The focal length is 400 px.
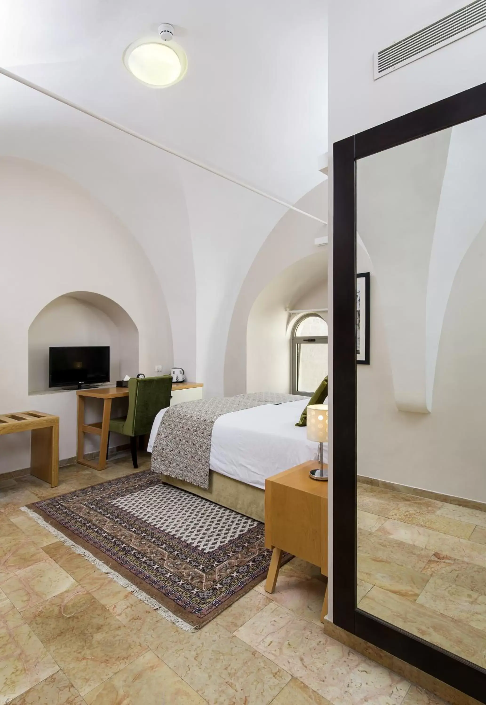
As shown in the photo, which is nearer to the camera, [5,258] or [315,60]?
[315,60]

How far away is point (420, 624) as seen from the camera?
4.99ft

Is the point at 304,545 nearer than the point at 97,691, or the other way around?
the point at 97,691

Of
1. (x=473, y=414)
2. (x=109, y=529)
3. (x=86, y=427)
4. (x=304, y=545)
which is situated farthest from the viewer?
(x=86, y=427)

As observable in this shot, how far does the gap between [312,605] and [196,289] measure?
152 inches

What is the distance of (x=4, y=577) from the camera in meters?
2.28

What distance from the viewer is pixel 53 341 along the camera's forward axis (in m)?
4.82

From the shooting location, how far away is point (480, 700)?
1.37m

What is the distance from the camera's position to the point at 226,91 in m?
3.40

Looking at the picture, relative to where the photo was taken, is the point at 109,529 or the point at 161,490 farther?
the point at 161,490

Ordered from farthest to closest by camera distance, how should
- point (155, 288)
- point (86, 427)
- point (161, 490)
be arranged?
point (155, 288), point (86, 427), point (161, 490)

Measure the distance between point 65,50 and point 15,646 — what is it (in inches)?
141

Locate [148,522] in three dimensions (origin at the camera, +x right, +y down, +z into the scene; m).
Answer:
(-0.71, 1.27, 2.98)

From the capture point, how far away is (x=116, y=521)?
2990 mm

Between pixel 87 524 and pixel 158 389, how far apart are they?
5.47 feet

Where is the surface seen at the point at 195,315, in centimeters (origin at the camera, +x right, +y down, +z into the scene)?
(-62, -48, 520)

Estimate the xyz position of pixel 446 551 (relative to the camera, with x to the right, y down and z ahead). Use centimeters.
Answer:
(76, 74, 148)

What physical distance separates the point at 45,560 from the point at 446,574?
2.26 meters

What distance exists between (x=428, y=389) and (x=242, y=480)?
188 centimetres

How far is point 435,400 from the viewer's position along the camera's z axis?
151 cm

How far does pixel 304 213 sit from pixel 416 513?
2809 millimetres

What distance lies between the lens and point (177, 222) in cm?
477

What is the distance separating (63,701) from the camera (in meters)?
1.48
